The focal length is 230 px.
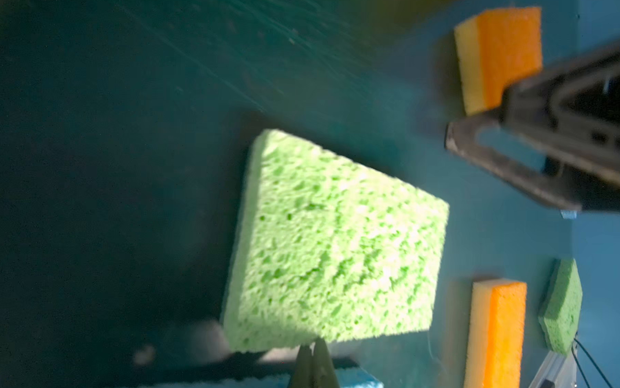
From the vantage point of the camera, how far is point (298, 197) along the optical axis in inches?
3.39

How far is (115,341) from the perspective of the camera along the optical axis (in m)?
0.07

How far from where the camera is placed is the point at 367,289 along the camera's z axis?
0.10 m

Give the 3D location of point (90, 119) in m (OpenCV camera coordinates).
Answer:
(-0.064, -0.020, 0.070)

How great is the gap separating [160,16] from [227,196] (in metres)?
0.06

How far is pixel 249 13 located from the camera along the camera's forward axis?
0.10m

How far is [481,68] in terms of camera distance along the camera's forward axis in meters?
0.17

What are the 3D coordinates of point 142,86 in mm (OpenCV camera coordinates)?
(-53, -32, 77)

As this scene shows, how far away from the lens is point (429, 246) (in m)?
0.12

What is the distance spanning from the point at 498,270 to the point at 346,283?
0.23 meters

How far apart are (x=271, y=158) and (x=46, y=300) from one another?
74 mm

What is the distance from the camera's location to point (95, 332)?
0.224 ft

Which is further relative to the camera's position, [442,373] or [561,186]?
[442,373]

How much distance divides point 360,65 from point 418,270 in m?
0.10

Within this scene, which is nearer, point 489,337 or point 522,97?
point 522,97

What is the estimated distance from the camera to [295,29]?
10.7 centimetres

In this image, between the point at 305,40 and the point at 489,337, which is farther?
the point at 489,337

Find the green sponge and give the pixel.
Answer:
[336,247]
